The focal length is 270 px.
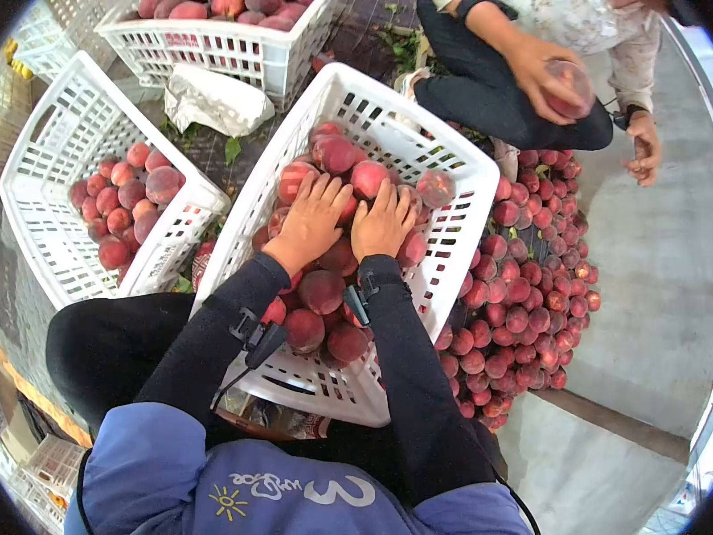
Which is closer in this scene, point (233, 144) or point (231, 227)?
point (231, 227)

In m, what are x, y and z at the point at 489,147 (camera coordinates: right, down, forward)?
(0.447, -0.404, 0.780)

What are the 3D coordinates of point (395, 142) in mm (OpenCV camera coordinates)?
(76, -245, 493)

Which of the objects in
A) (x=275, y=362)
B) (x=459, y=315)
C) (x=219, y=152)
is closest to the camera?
(x=275, y=362)

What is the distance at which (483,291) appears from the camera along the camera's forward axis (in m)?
0.735

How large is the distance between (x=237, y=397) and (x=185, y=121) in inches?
27.49

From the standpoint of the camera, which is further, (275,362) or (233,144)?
(233,144)

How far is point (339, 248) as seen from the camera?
470 millimetres

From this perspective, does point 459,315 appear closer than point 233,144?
No

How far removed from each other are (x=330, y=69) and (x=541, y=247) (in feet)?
3.167

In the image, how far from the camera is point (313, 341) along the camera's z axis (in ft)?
1.506

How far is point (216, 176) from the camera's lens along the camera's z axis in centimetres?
56.5

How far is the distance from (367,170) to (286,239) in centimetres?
20.8

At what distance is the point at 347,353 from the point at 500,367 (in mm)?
552

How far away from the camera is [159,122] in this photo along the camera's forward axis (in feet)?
1.621

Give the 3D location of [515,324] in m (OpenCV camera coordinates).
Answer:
(0.487, 0.175, 0.722)

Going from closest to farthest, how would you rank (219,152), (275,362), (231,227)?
(231,227), (275,362), (219,152)

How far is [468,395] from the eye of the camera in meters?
0.773

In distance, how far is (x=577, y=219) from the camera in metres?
0.861

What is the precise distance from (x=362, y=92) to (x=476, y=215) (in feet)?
0.932

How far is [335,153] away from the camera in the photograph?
0.441 m

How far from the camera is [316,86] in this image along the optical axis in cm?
33.1

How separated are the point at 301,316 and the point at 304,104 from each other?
334 mm
